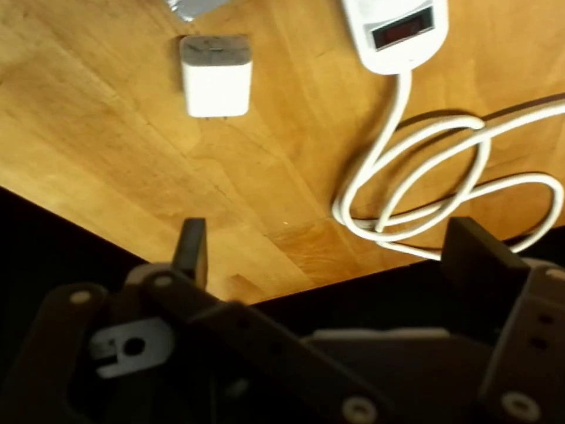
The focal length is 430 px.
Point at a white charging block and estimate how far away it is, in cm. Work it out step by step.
Location: (398, 27)
Edge pixels: (352, 37), (445, 37)
Apparent size = 445 - 352 = 93 px
Real size ≈ 5.4 cm
Distance from the camera = focal length * real size / apparent size = 430 * 5.4 / 93 = 25.0 cm
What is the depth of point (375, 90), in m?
0.319
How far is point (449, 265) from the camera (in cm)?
15.7
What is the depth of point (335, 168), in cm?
40.0
